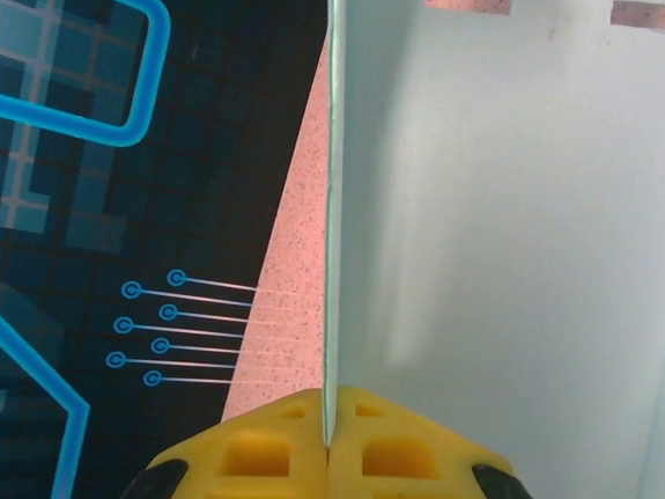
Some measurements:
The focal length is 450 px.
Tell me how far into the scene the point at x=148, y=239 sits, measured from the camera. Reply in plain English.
The distance between the camera and the point at x=148, y=239 comes out to 0.422 m.

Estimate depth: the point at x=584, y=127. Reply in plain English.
The distance between the lens and the point at x=584, y=127 is 0.118 m.

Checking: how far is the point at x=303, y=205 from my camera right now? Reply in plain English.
The camera sees the point at x=303, y=205 at a depth of 0.425 m.

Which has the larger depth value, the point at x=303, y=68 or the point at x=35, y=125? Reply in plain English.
Between the point at x=303, y=68 and the point at x=35, y=125, the greater distance from the camera belongs to the point at x=303, y=68.

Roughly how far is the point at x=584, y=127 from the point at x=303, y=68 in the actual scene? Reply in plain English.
distance from the point at x=584, y=127 to the point at x=303, y=68 is roughly 0.372 m

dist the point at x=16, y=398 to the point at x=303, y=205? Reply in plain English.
Measured in 3D, the distance from the point at x=16, y=398 to the point at x=303, y=205 is 0.320 m.

